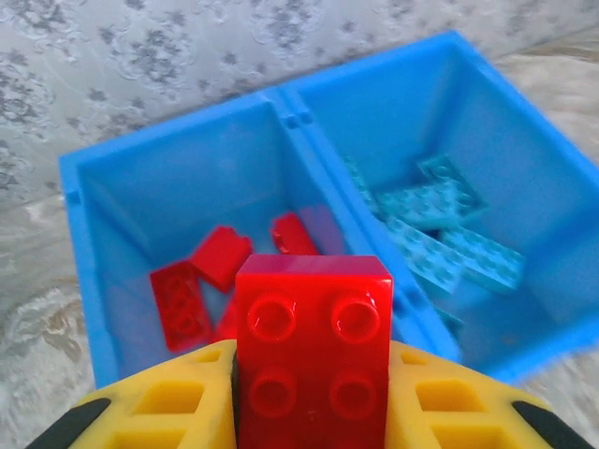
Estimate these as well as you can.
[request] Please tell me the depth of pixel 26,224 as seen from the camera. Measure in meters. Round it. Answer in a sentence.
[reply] In this image, the depth of pixel 26,224 is roughly 0.34 m.
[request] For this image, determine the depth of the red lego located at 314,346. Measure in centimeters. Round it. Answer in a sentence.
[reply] The camera sees the red lego located at 314,346 at a depth of 7 cm.
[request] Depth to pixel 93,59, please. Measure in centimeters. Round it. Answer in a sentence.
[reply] Pixel 93,59 has a depth from the camera of 28 cm.
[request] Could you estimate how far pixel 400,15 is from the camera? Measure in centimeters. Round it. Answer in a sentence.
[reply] From where the picture was taken, pixel 400,15 is about 36 cm away.
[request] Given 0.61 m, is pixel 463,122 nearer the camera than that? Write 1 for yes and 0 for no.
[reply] 1
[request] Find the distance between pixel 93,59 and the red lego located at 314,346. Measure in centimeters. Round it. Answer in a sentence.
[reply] The actual distance between pixel 93,59 and the red lego located at 314,346 is close to 30 cm.
